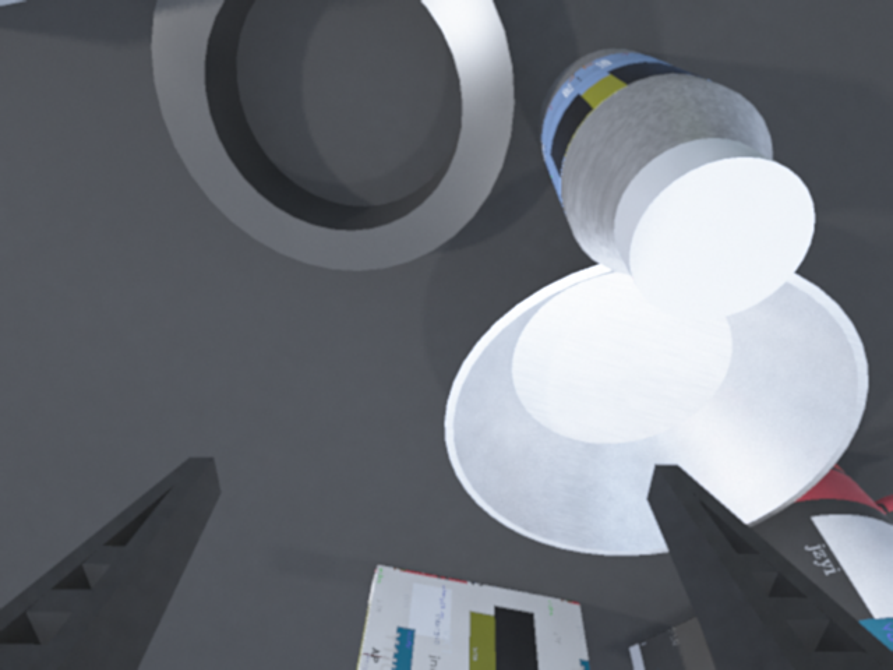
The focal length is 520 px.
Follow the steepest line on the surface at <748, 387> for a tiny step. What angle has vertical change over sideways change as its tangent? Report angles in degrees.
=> ~58°.
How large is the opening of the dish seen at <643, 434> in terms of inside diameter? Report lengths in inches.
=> ~5.4 inches.
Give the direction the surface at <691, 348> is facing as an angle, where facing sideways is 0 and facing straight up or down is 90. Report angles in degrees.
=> ~90°.
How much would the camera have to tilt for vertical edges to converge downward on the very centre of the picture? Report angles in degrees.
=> ~34°.
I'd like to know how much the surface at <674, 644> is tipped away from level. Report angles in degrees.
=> ~90°.
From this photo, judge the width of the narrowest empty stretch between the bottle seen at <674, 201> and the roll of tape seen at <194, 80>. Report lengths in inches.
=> ~0.4 inches.
